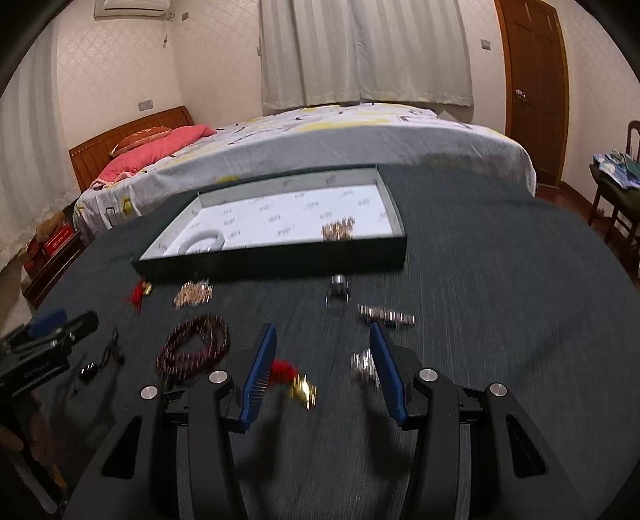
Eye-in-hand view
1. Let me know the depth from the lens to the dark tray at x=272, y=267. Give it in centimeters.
22.9 cm
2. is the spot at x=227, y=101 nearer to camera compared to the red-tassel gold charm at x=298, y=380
no
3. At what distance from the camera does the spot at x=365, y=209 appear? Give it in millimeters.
310 mm
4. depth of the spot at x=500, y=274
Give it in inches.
7.6 in
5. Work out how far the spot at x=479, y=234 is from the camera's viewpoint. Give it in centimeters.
24.4 cm
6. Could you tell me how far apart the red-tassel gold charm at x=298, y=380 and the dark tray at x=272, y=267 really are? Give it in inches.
4.5 in
